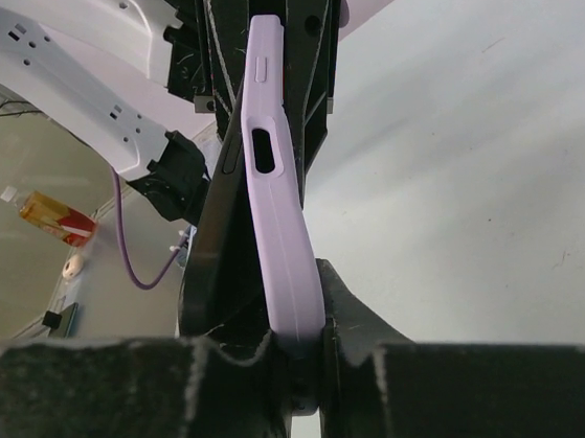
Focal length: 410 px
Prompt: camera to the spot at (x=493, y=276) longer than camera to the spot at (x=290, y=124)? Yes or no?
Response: yes

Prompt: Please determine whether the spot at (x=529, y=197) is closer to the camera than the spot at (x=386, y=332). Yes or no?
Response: no

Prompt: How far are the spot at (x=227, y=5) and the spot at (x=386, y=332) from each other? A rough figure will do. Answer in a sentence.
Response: In the real scene, the spot at (x=227, y=5) and the spot at (x=386, y=332) are separated by 6 inches, point to point.

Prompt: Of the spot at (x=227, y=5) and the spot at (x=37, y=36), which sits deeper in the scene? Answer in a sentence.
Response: Of the spot at (x=227, y=5) and the spot at (x=37, y=36), the more distant from the viewpoint is the spot at (x=37, y=36).

